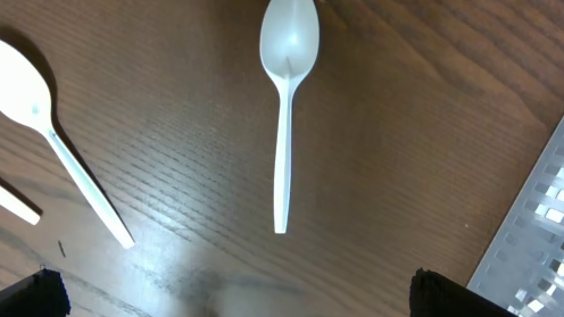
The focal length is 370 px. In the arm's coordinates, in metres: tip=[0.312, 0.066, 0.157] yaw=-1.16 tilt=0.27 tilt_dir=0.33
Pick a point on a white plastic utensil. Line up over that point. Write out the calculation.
White plastic utensil: pixel (290, 27)
Going straight down, the gripper lands at: (226, 163)
Offset right in the image ~ 0.040 m
Offset up in the image ~ 0.091 m
Image right, in the arm's axes = (cos(yaw), sin(yaw)) = (cos(-1.16), sin(-1.16)) = (0.399, -0.917)
Image up, in the arm's axes = (-sin(yaw), cos(yaw)) = (0.917, 0.399)
Move = offset right * image right + offset up * image up = 0.040 * (0.399, -0.917) + 0.091 * (0.917, 0.399) = (0.099, 0.000) m
New position = tip + move = (0.312, 0.066) + (0.099, 0.000) = (0.411, 0.066) m
Distance to move = sqrt(0.099**2 + 0.000**2) = 0.099 m
Lined up already (within 0.02 m)? 0.099 >= 0.02, so no
